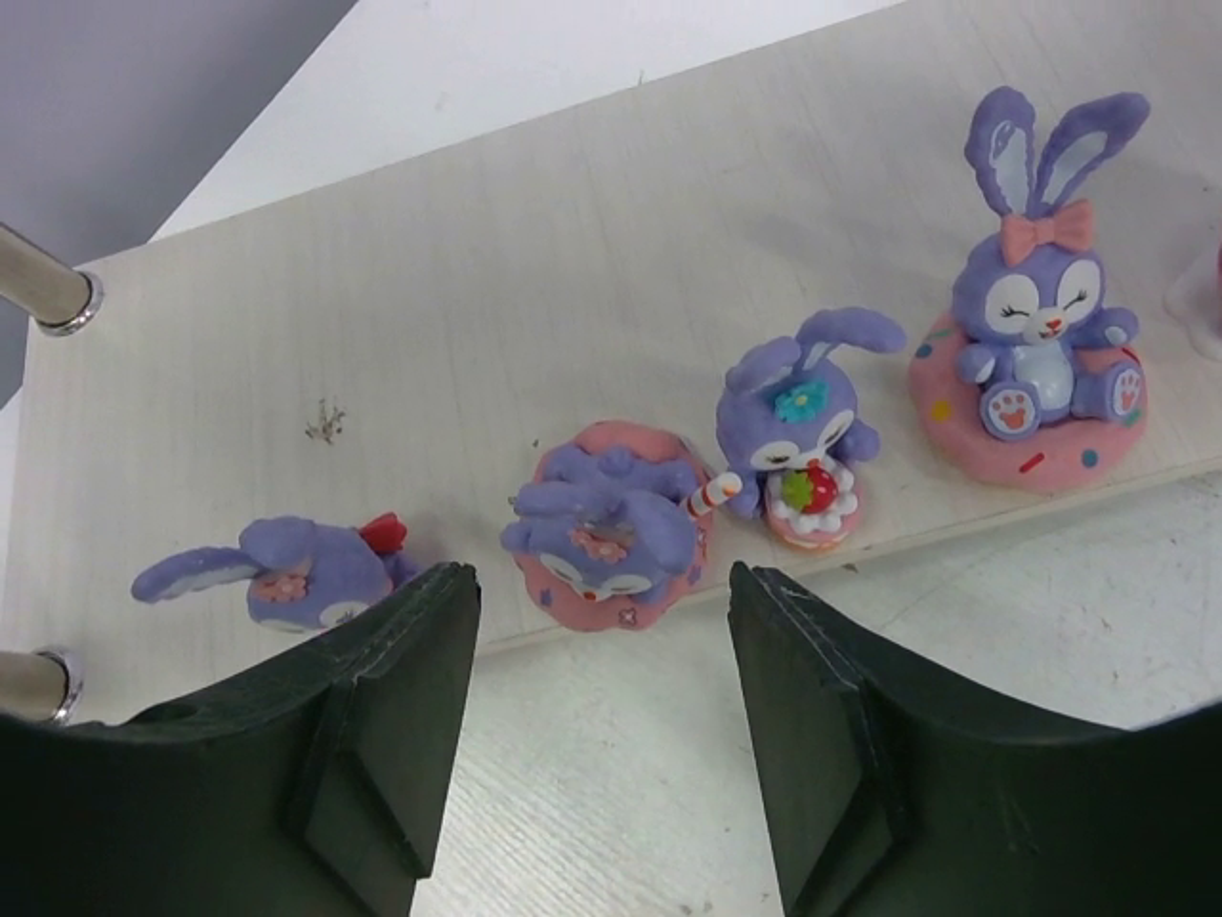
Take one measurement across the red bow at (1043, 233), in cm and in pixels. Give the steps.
Physical size ≈ 2.3 cm
Opposite edges: (1000, 242), (1092, 225)
Size in the image = √((1092 - 1000)² + (242 - 225)²) = 94 px
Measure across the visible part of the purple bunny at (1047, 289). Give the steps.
Physical size ≈ 7.3 cm
Opposite edges: (1045, 425), (1051, 137)
Size in the image = √((1051 - 1045)² + (425 - 137)²) = 288 px
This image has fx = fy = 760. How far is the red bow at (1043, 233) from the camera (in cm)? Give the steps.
Depth = focal length · physical size / size in the image = 760 · 2.3 / 94 = 18.6 cm
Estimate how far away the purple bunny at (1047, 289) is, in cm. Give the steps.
Depth = focal length · physical size / size in the image = 760 · 7.3 / 288 = 19.3 cm
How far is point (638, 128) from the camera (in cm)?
28.7
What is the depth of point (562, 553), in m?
0.18
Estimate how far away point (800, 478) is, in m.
0.20
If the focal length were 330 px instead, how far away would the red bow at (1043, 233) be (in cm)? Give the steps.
Depth = focal length · physical size / size in the image = 330 · 2.3 / 94 = 8.1 cm
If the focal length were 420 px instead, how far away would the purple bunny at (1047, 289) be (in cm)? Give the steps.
Depth = focal length · physical size / size in the image = 420 · 7.3 / 288 = 10.6 cm
